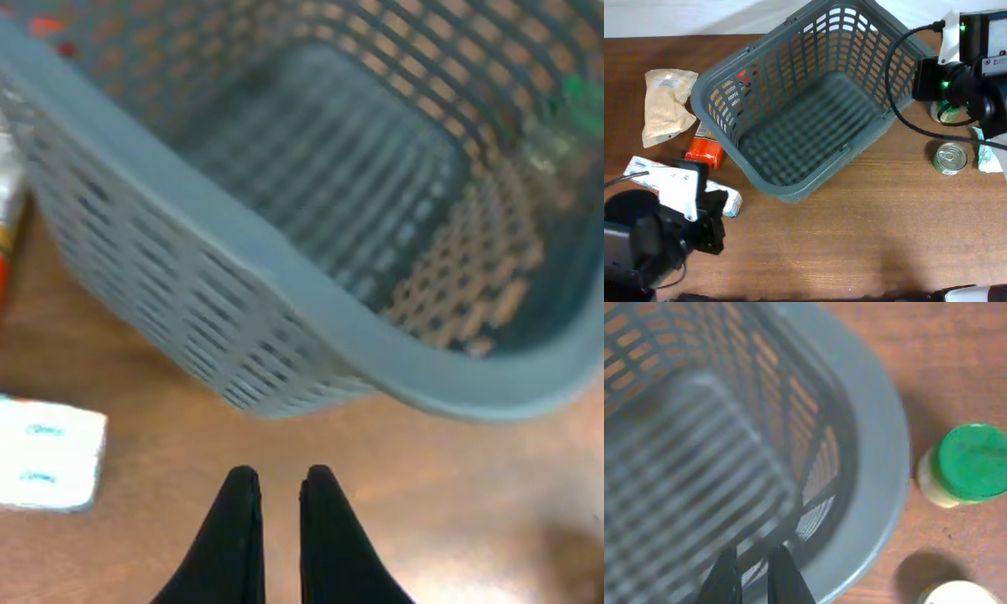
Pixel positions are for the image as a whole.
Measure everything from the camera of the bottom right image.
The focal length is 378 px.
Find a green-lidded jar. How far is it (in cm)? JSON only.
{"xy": [970, 462], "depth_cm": 32.2}
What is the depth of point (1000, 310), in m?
0.450
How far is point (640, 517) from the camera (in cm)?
41.1
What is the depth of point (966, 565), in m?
0.374
